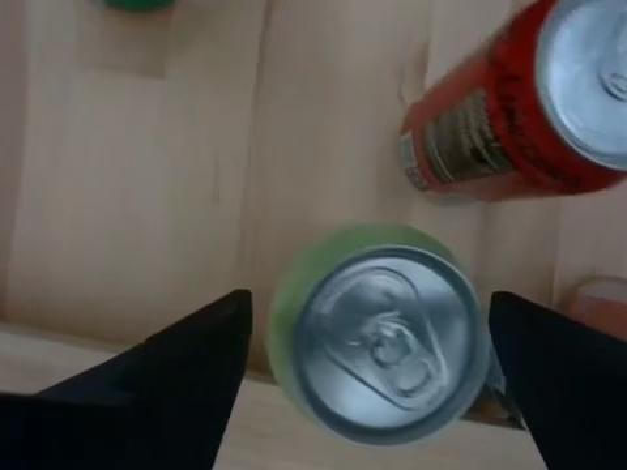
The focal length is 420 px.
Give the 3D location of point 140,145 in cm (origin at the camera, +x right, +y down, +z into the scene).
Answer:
(-8.9, -4.6, 22.4)

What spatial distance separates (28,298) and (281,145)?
0.151 m

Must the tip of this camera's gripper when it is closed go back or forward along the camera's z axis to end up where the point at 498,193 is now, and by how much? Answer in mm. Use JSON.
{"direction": "forward", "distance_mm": 54}

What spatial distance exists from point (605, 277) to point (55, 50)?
1.058 ft

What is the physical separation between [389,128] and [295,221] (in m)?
0.073

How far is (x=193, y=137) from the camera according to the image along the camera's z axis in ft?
0.739

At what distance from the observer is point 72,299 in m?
0.222

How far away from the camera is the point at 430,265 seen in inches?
4.15

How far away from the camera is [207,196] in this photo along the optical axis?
0.226 metres

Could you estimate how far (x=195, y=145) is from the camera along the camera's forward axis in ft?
0.739

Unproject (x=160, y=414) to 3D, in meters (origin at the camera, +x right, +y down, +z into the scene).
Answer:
(-0.023, 0.026, 0.063)

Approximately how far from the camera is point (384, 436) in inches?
4.18

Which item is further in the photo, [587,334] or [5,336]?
[5,336]

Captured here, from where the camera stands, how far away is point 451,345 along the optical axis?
4.25 inches

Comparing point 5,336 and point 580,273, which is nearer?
point 5,336

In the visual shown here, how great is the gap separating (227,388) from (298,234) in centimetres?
14.4

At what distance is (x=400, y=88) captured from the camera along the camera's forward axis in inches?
9.13

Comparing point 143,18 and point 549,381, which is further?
point 143,18

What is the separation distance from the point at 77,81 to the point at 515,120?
0.210 m

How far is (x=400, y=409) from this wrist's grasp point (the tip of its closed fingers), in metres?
0.025

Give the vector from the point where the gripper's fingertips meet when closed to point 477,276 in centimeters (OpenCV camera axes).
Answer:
(7.7, 0.3, 12.8)

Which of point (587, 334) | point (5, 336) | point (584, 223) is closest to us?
point (587, 334)

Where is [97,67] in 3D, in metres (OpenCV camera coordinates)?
(-0.110, -0.086, 0.222)

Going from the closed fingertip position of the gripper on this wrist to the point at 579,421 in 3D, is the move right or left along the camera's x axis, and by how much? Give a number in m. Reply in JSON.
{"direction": "right", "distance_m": 0.031}

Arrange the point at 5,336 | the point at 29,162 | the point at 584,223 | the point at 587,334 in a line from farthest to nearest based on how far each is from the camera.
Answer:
the point at 584,223, the point at 29,162, the point at 5,336, the point at 587,334

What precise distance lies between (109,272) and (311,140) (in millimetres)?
126

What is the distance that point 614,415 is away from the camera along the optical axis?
6.3cm
